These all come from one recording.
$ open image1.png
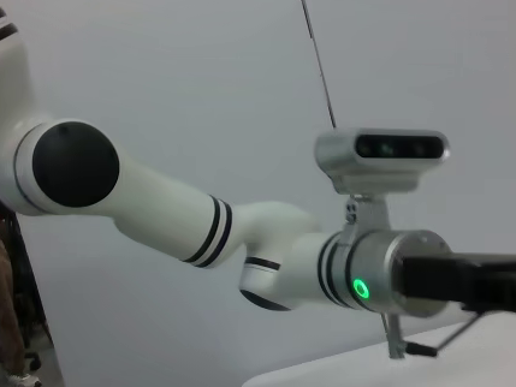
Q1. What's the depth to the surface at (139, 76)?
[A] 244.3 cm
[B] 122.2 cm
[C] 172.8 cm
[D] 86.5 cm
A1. D

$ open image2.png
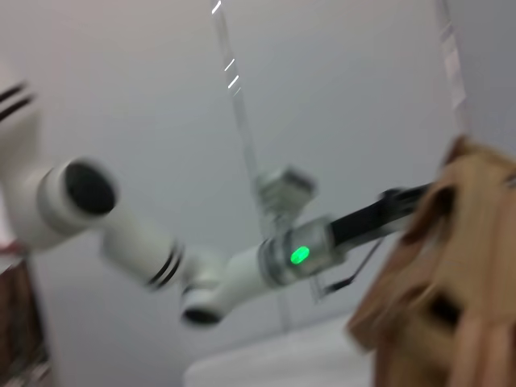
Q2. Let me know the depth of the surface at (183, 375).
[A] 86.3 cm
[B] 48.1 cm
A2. A

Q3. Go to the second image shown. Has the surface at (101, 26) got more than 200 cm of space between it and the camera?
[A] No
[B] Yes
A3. A

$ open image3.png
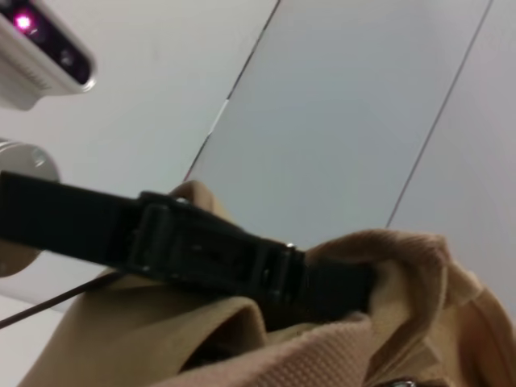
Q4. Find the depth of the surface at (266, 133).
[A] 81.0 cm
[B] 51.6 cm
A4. A

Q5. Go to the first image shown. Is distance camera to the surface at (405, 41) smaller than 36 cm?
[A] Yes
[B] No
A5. B

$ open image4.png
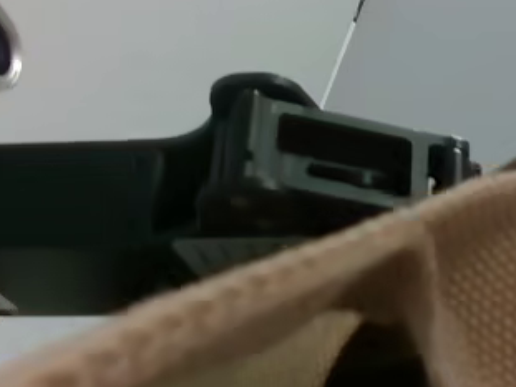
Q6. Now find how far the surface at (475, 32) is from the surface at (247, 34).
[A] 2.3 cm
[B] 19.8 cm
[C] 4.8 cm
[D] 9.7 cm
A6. B

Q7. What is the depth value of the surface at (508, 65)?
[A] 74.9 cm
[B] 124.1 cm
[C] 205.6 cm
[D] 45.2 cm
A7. A

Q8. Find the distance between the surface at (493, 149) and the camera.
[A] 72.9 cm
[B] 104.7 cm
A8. A

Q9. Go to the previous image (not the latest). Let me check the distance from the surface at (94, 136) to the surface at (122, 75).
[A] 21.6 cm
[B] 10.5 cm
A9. B

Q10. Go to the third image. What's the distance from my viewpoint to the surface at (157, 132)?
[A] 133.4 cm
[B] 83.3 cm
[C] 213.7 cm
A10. B

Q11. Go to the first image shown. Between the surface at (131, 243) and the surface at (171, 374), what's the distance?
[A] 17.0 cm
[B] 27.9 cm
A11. A

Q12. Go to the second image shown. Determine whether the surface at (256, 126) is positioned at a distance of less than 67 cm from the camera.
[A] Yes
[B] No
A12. B

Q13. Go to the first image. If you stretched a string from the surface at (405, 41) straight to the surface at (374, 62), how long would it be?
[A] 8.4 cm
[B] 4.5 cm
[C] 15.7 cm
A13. B

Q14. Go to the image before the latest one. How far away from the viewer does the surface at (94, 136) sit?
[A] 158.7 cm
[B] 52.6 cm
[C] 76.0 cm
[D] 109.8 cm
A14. C

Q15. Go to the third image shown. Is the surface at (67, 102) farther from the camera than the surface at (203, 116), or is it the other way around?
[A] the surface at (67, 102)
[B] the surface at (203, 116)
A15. B

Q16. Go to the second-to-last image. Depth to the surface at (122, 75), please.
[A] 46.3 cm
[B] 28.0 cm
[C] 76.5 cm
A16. C

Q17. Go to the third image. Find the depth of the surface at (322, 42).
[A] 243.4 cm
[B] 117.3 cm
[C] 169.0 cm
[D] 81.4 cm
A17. D

